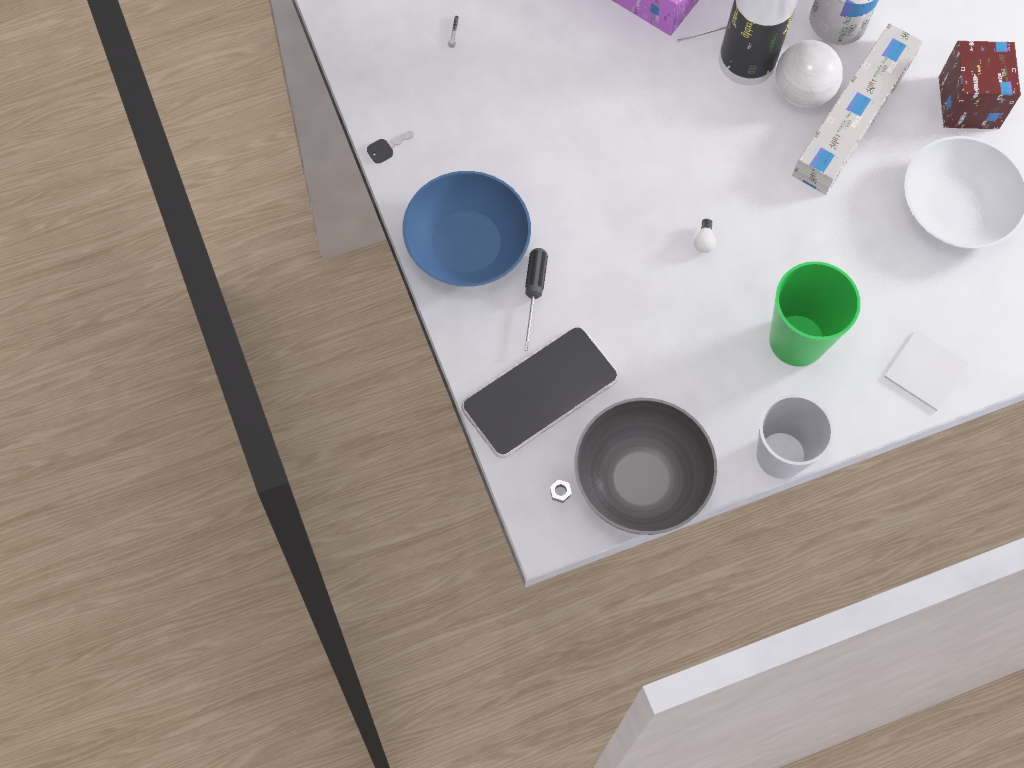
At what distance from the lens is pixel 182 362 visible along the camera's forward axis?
8.540 feet

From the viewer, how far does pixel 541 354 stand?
1.643 meters

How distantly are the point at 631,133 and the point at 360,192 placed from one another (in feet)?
2.772

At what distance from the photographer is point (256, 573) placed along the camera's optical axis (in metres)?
2.482

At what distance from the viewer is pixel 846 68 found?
5.852 feet

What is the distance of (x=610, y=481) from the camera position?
63.02 inches

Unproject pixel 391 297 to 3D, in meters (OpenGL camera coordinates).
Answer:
(-0.202, 0.145, -2.654)

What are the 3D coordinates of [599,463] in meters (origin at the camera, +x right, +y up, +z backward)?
(0.088, -0.080, -1.601)

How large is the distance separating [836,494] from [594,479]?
3.480 feet

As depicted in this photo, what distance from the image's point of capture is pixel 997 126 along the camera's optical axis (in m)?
1.755

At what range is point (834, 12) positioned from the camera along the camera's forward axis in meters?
1.738

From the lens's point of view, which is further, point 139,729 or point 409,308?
point 409,308

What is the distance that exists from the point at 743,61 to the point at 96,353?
4.312 feet

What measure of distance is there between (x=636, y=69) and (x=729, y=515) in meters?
0.969

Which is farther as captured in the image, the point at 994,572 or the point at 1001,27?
the point at 1001,27

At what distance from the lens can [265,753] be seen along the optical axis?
2386mm

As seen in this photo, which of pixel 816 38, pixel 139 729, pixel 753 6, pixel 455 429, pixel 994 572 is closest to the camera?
pixel 994 572
